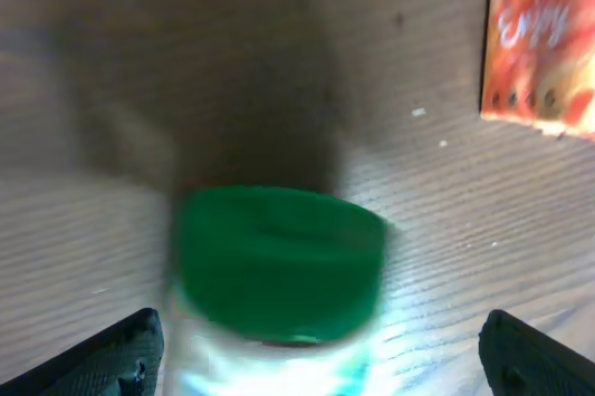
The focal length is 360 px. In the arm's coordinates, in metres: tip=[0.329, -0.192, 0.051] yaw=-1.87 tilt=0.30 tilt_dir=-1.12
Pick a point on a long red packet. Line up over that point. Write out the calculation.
Long red packet: pixel (577, 83)
Spot straight below the gripper: (300, 291)
Gap right in the image: about 0.081 m
Gap up in the image: about 0.065 m
Image right, in the arm's axes = (cos(yaw), sin(yaw)) = (cos(-1.87), sin(-1.87)) = (-0.295, -0.956)
Image up, in the arm's axes = (-sin(yaw), cos(yaw)) = (0.956, -0.295)
Move = gap right * image right + gap up * image up = 0.081 * (-0.295, -0.956) + 0.065 * (0.956, -0.295) = (0.038, -0.097) m
Target = tip + move = (0.329, -0.192) + (0.038, -0.097) = (0.367, -0.289) m
Distance to move = sqrt(0.038^2 + (-0.097)^2) = 0.104 m
Lined up to begin with (within 0.02 m)? 0.104 >= 0.02, so no
